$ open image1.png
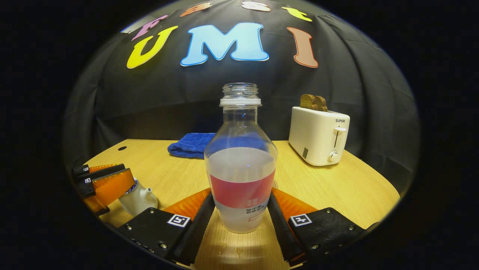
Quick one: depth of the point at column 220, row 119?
Approximately 0.441 m.

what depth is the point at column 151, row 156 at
Approximately 0.323 m.

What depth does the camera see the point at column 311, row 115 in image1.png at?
Approximately 0.255 m.

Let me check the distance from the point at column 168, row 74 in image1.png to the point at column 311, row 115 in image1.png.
Approximately 0.538 m.

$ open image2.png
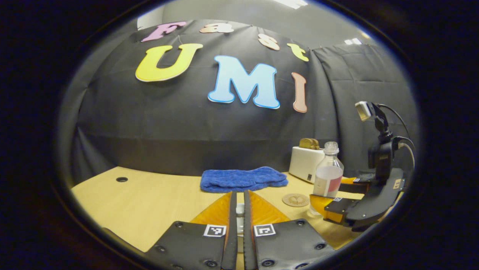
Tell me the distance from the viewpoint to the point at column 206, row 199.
Approximately 0.323 m.

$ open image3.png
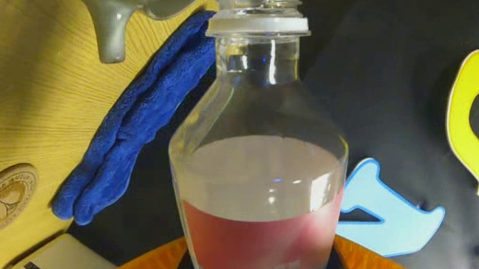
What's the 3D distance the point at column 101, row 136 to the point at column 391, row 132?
Approximately 0.470 m.

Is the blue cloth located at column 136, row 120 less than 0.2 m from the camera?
No.

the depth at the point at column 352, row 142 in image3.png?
Approximately 0.484 m.

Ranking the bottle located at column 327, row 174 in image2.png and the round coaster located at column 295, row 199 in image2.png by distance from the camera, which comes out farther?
The round coaster.

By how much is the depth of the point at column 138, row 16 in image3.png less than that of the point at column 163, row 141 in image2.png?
0.265 m.

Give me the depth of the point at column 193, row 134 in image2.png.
Approximately 0.512 m.

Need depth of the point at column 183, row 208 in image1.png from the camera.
Approximately 0.084 m.

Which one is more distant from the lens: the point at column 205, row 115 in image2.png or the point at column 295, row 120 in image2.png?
The point at column 295, row 120 in image2.png.

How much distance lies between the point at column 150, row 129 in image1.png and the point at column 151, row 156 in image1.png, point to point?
Approximately 0.213 m.

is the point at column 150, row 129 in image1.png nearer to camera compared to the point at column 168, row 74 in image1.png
No.

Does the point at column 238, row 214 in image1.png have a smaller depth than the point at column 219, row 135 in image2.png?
Yes.

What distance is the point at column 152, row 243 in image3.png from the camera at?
Approximately 0.480 m.

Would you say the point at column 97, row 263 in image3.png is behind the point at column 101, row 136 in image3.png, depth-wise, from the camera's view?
Yes.

